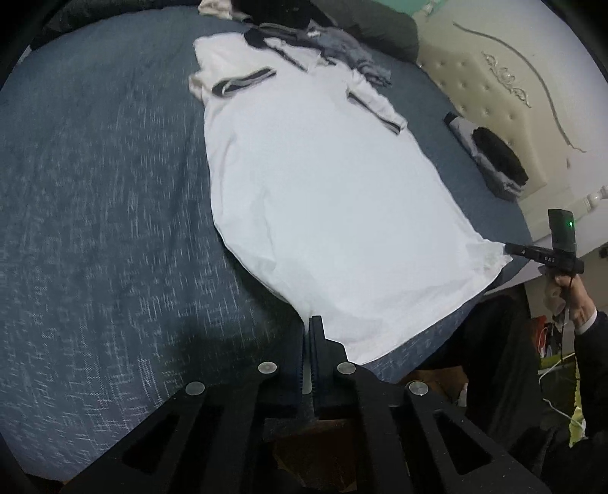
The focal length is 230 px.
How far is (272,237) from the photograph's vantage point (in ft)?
0.738

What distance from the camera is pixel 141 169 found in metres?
0.187

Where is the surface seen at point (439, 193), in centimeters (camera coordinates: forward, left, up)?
(40.6, -27.4, 13.6)

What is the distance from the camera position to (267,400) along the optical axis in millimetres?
65

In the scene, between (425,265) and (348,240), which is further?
(425,265)

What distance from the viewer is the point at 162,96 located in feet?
0.731

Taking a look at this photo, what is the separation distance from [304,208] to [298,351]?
0.621ft

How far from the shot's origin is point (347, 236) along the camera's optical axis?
0.874 feet

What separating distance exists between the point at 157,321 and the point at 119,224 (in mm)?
96

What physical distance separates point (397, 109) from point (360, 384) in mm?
699

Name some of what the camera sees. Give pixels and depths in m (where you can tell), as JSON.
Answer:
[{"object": "cream headboard", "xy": [513, 87]}, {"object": "blue bed", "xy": [95, 228]}, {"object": "white polo shirt", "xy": [323, 182], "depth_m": 0.279}]

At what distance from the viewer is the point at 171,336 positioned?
159 millimetres

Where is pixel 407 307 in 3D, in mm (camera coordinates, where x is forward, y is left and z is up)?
(267, -128, -59)

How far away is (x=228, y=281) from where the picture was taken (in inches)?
7.73

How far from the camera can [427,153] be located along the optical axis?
477 millimetres

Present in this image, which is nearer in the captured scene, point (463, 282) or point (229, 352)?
point (229, 352)

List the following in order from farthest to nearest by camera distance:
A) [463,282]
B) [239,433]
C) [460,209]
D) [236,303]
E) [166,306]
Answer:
[460,209] → [463,282] → [236,303] → [166,306] → [239,433]

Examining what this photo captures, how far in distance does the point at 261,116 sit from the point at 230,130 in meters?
0.060
